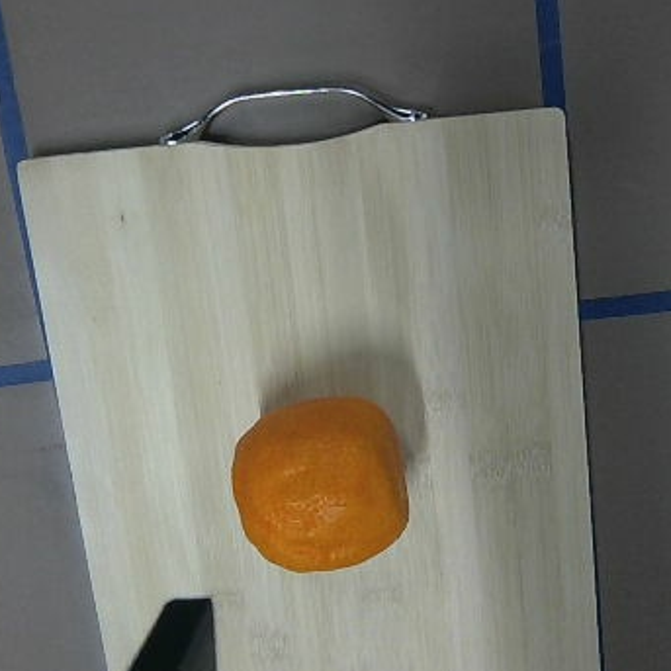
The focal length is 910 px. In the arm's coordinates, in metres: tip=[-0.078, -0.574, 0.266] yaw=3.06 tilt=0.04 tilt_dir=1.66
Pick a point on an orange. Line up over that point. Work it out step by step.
Orange: pixel (319, 464)
Spot straight below the gripper: (441, 335)
Error right in the image ≈ -0.050 m
Error up in the image ≈ -0.038 m
Image right, in the arm's axes = (cos(yaw), sin(yaw)) = (cos(3.06), sin(3.06)) = (-0.997, 0.082)
Image up, in the arm's axes = (-sin(yaw), cos(yaw)) = (-0.082, -0.997)
Move = error right · image right + error up · image up = -0.050 · (-0.997, 0.082) + (-0.038) · (-0.082, -0.997) = (0.053, 0.034) m
New position = tip + move = (-0.078, -0.574) + (0.053, 0.034) = (-0.025, -0.540) m
Distance to move = √(0.053² + 0.034²) = 0.063 m
Lined up already (within 0.02 m)? 0.063 ≥ 0.02, so no
